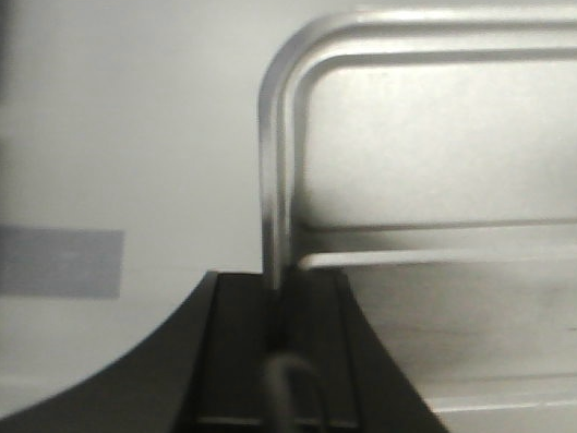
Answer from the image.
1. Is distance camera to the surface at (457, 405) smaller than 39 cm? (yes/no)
yes
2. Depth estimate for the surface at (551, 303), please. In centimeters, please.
16.5 cm
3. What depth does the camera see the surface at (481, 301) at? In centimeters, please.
16.2 cm
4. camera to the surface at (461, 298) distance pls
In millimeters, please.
160 mm
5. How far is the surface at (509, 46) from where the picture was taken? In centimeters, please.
13.5 cm
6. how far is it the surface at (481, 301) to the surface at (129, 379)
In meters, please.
0.117 m
